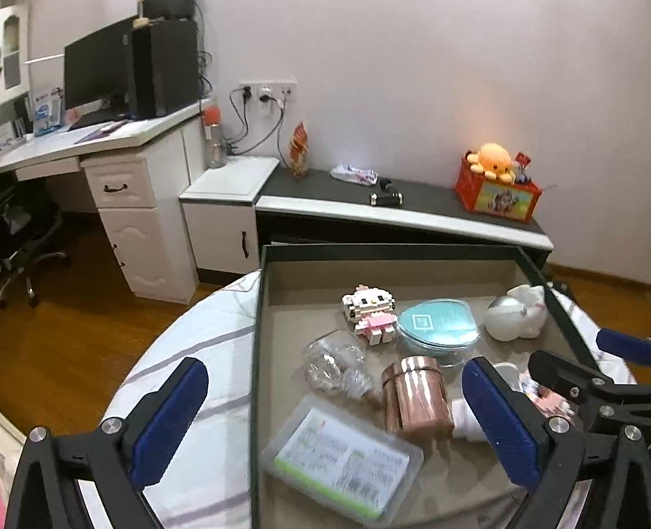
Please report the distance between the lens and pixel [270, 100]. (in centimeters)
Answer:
113.7 centimetres.
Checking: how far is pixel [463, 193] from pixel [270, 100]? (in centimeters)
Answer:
90.1 centimetres.
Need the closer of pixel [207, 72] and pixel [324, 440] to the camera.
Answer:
Pixel [324, 440].
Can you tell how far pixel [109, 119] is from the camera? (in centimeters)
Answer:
95.1 centimetres.
